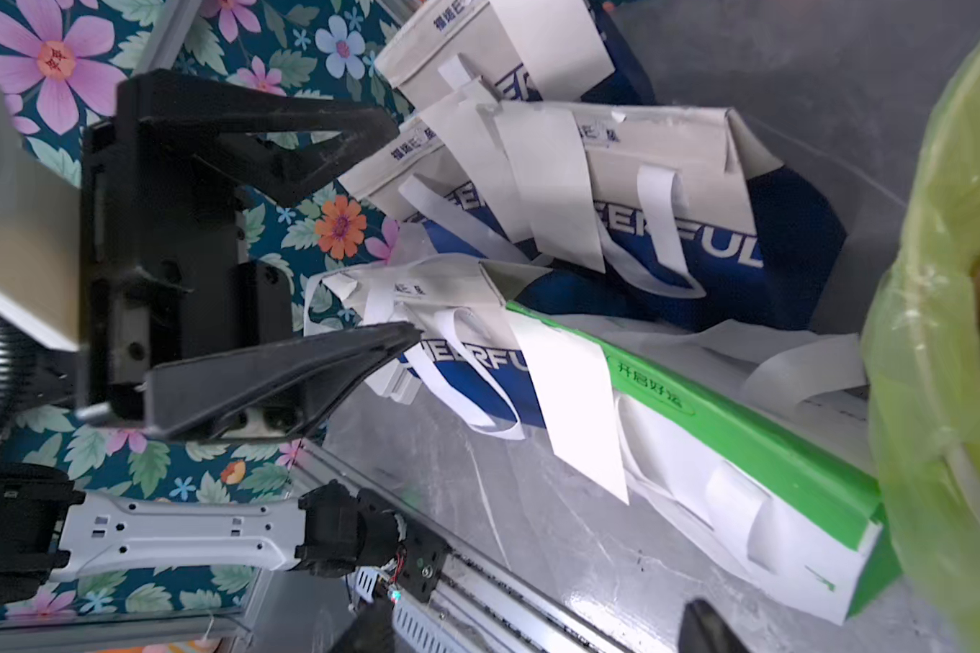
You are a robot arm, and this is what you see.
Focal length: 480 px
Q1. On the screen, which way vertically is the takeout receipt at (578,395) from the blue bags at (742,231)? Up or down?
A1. Down

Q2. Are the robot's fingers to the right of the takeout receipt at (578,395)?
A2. No

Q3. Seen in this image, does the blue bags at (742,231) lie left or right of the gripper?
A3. Right

